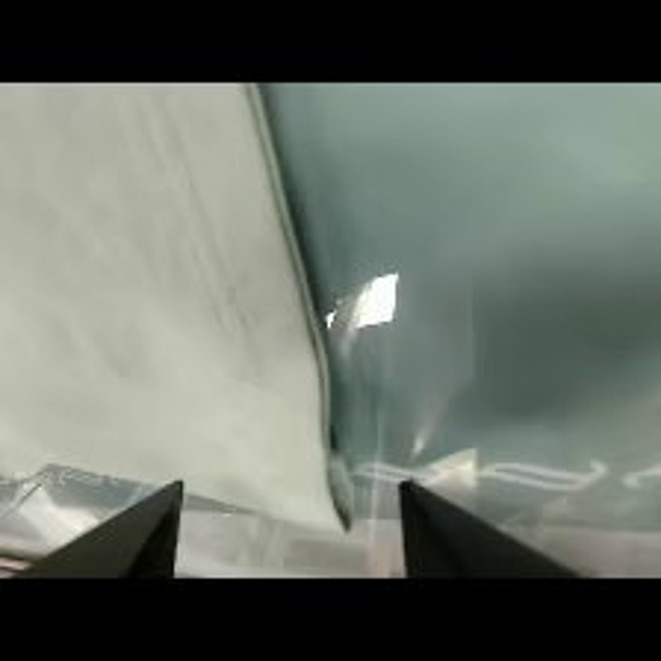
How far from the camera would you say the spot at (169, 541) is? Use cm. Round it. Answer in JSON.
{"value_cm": 18}
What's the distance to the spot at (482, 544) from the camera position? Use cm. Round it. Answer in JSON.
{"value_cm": 15}
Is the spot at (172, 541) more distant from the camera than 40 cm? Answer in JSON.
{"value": false}
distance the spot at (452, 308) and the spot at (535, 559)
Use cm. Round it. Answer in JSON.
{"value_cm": 6}
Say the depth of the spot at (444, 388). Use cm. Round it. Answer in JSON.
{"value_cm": 15}
